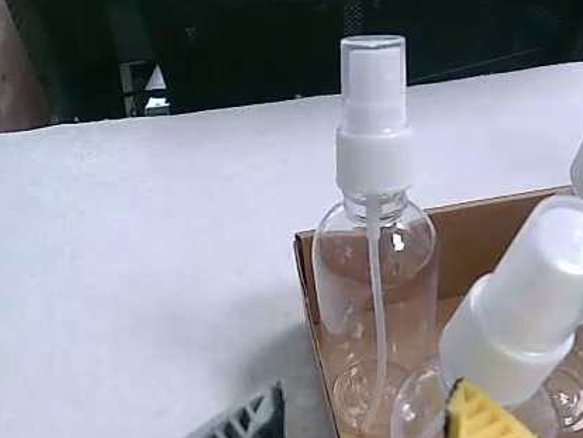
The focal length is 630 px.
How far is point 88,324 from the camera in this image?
327 millimetres

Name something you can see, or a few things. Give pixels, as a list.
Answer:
- box wall (320,349)

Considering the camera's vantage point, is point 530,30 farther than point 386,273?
Yes

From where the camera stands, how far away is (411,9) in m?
0.612

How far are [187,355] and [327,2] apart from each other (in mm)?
409

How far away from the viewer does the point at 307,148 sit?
441 mm

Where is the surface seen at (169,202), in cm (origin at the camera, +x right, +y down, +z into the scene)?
(-7.6, -1.0, 40.7)

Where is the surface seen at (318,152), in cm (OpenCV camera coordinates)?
(1.9, -4.5, 43.6)

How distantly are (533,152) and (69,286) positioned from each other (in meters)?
0.295

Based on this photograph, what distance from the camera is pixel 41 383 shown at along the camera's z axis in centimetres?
29.9

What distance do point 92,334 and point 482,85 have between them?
0.340m

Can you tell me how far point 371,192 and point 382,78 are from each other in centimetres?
3.4

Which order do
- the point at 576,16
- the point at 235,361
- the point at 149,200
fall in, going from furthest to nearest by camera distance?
the point at 576,16, the point at 149,200, the point at 235,361

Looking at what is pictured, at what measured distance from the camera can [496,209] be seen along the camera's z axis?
0.918 ft

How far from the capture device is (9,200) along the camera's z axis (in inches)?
16.73

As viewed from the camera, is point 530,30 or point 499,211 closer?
point 499,211

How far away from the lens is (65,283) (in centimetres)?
35.4

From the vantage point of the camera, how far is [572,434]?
0.798 ft
